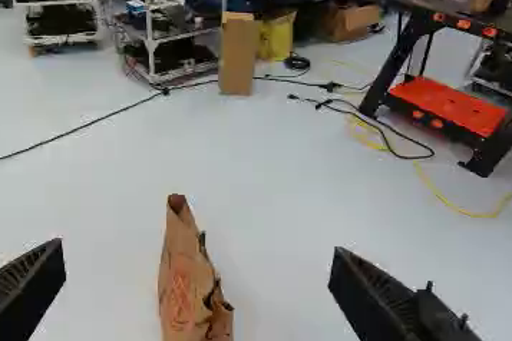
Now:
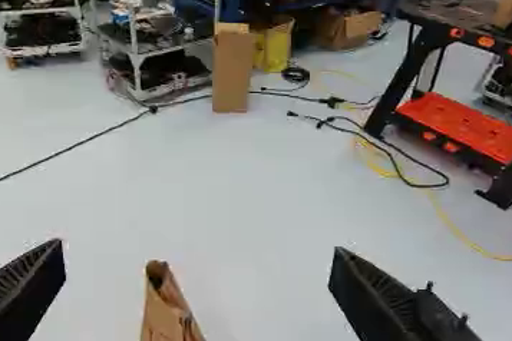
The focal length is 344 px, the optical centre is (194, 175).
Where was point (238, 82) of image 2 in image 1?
[244, 66]
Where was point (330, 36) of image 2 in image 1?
[331, 29]
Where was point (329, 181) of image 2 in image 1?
[325, 153]
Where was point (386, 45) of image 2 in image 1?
[383, 36]
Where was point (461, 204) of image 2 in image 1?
[444, 172]
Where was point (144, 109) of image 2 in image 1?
[156, 91]
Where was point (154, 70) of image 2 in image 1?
[165, 57]
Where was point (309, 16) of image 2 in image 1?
[310, 9]
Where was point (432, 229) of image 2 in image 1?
[416, 193]
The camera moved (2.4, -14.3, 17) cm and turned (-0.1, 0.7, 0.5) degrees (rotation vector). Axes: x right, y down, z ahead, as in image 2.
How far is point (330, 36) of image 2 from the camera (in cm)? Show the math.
Match in image 1: (331, 29)
Lens distortion: small
Corrected for the turn = (331, 29) rotated by (0.1, -0.7, -0.5) degrees = (325, 28)
Disparity in y = 28 - 36 = -8 px, too small to triangulate
Estimated depth ≈ 264.0 cm
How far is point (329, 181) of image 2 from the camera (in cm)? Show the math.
Match in image 1: (325, 153)
Lens distortion: small
Corrected for the turn = (325, 153) rotated by (0.1, -0.7, -0.5) degrees = (320, 151)
Disparity in y = 151 - 181 = -30 px
Pixels from centre = 151 - 175 = -24 px
Depth = (focal length × move down - pixels from centre × move ahead) / disparity = (344 × (-14.3) - (-24) × 17) / (-30) = (-4919.2 - (-408)) / (-30) = -4511.2 / (-30) = 150.4 cm
